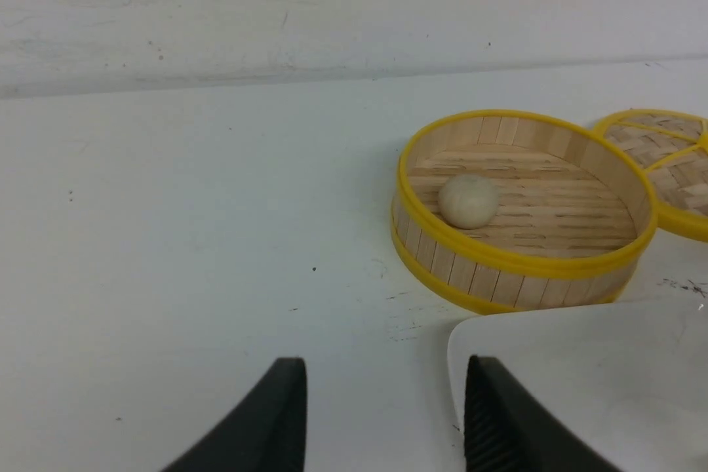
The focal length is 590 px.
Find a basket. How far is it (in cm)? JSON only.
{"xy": [507, 281], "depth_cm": 45.6}
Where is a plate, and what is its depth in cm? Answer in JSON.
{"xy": [598, 354], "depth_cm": 45.6}
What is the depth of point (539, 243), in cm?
51.6
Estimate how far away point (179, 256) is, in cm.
51.1
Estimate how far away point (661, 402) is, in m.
0.431
